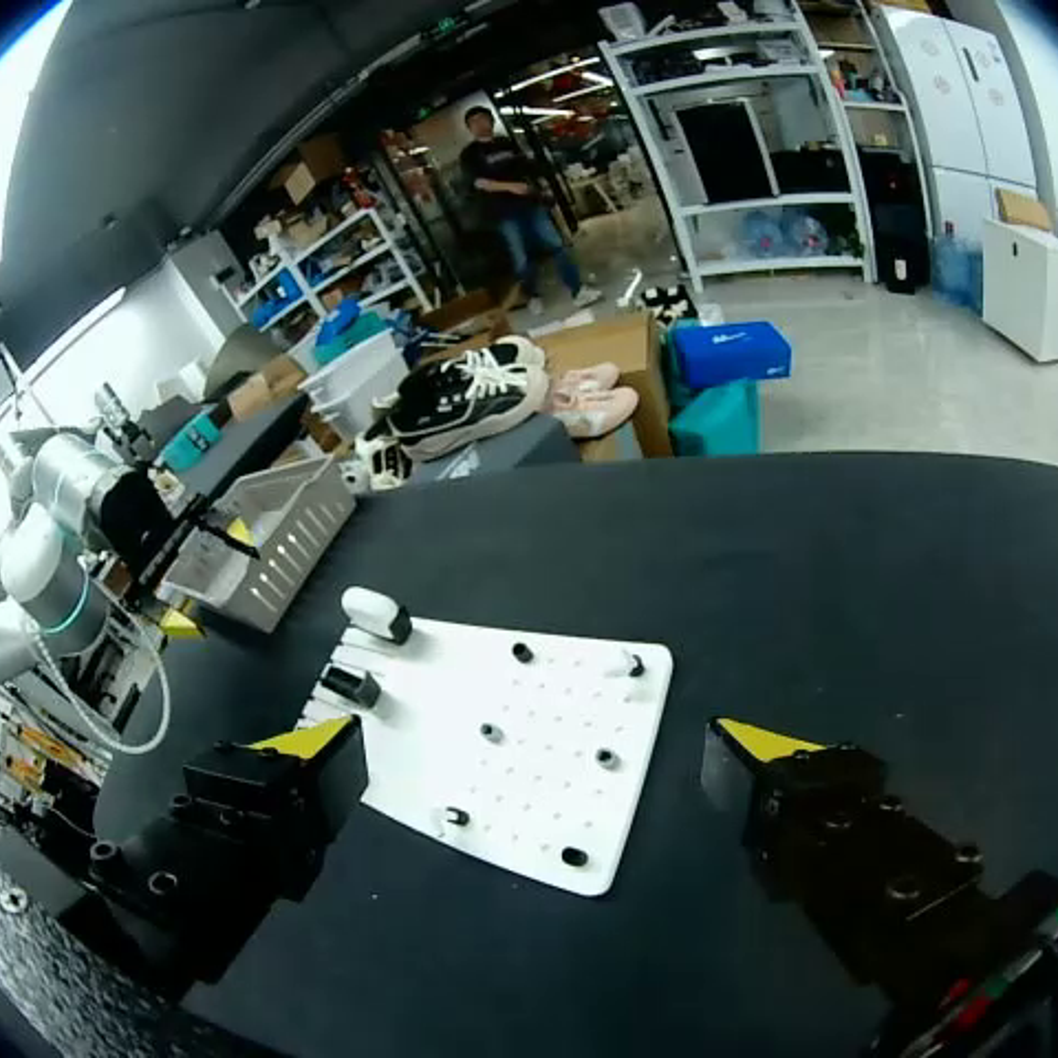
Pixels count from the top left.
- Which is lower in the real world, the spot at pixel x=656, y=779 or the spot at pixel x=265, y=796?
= spot at pixel x=656, y=779
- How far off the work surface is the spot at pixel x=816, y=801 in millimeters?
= 184
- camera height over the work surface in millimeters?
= 264
